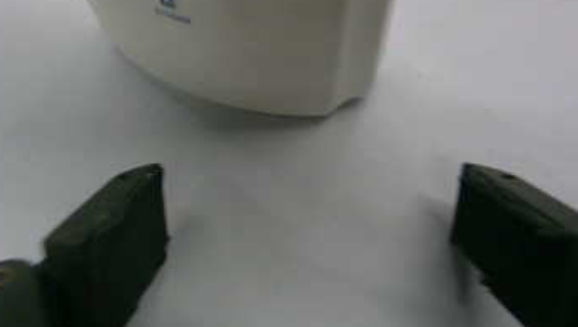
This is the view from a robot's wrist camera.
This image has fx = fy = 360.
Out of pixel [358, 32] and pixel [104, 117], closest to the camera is pixel [358, 32].
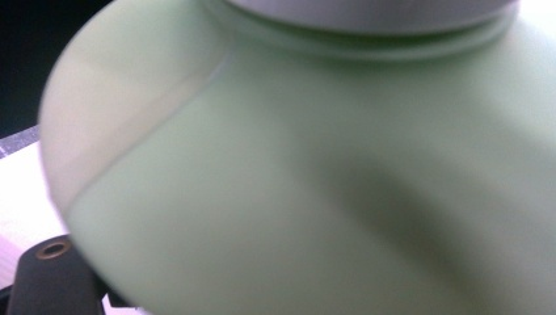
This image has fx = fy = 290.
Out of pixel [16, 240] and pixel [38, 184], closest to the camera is pixel [16, 240].
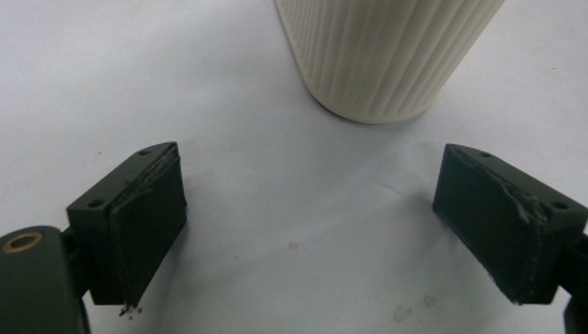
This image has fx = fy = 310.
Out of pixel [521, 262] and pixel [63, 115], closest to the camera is pixel [521, 262].
